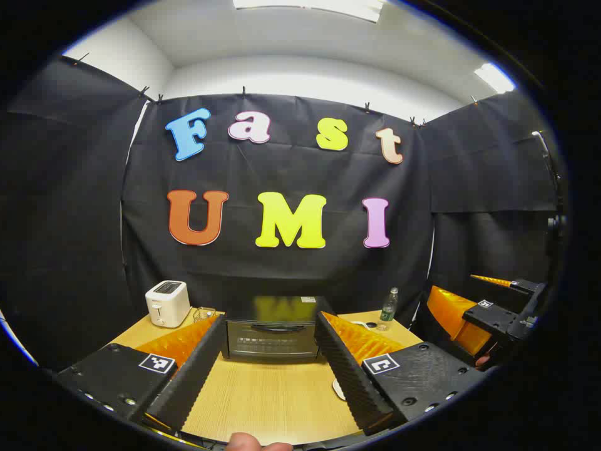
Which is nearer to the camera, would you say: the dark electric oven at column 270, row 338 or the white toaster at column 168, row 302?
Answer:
Comparing the dark electric oven at column 270, row 338 with the white toaster at column 168, row 302, the nearer to the camera is the dark electric oven.
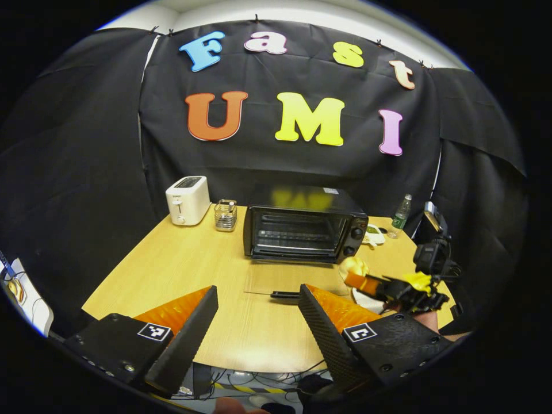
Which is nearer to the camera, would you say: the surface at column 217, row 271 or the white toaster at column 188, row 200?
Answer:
Comparing the surface at column 217, row 271 with the white toaster at column 188, row 200, the nearer to the camera is the surface at column 217, row 271.
